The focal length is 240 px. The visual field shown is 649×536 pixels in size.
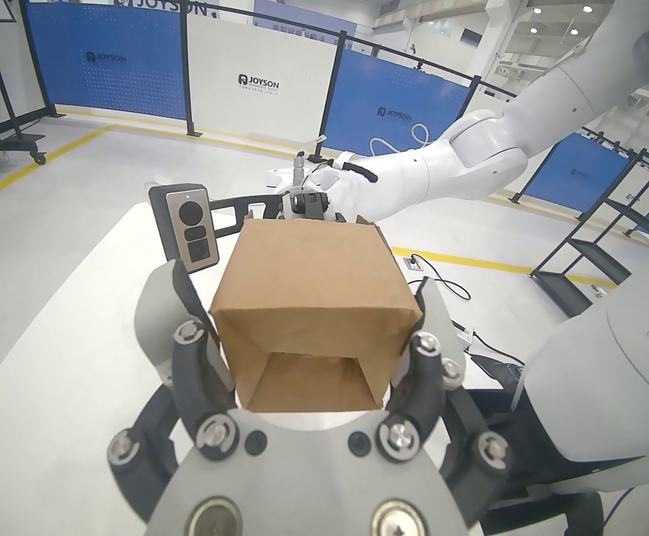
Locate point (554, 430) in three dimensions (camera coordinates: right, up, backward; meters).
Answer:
(0.372, -0.240, -0.333)

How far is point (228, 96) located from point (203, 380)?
302.3cm

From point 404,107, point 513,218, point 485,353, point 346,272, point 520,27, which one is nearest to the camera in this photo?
point 346,272

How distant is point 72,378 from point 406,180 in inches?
19.05

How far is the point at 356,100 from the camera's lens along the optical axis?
2400 millimetres

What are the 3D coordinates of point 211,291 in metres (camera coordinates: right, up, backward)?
(-0.173, -0.034, -0.424)

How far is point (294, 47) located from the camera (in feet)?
6.91

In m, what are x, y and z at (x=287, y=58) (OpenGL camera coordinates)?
(-0.207, 1.976, -2.158)

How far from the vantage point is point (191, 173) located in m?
1.97

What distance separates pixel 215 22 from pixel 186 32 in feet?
0.92

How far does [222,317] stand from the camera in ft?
0.28

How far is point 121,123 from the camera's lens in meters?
2.46

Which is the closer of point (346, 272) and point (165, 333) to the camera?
point (165, 333)

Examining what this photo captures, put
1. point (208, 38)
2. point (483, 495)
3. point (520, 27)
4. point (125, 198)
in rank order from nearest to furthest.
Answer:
point (483, 495) → point (125, 198) → point (208, 38) → point (520, 27)

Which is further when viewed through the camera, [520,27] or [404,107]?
[520,27]

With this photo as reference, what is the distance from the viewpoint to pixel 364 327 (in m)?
0.09

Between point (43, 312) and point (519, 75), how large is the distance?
6.17 meters

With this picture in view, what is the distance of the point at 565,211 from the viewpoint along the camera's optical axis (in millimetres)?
3231

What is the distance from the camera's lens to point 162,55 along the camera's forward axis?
6.871ft

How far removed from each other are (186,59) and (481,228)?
10.624 feet

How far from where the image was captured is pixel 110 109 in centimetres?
238.4

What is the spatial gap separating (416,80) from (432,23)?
2.69 meters

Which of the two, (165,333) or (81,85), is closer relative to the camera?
(165,333)
